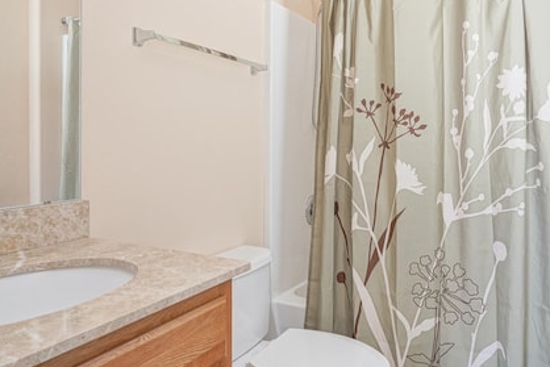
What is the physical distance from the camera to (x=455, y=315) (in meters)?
1.53

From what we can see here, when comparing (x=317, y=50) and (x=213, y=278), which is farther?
(x=317, y=50)

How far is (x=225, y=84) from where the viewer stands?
5.59 feet

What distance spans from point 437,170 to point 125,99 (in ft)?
3.70

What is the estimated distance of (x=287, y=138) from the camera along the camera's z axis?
2037 mm

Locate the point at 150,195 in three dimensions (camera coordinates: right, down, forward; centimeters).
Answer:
(-41, 3, 141)

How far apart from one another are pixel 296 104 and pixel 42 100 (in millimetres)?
1212

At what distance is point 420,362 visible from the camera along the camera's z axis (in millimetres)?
1600

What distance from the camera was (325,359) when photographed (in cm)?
146

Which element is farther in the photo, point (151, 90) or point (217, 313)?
point (151, 90)

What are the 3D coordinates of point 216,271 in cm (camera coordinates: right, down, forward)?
(-12, 18, 89)

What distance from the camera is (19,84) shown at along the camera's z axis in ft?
3.53

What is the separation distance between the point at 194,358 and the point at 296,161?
1.37 meters

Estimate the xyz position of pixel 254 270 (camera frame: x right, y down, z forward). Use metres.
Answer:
(-0.07, 0.33, 1.63)

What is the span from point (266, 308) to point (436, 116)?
103cm

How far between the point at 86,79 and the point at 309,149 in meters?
1.26

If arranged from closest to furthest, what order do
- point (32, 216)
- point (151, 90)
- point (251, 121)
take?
point (32, 216) → point (151, 90) → point (251, 121)

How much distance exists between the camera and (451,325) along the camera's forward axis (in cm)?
153

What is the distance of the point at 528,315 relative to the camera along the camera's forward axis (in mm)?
1442

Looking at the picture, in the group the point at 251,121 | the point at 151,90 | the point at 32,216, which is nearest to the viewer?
the point at 32,216

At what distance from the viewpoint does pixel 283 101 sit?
1.98 meters

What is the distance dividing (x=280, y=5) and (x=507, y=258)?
1.48 m

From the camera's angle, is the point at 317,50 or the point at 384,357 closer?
the point at 384,357
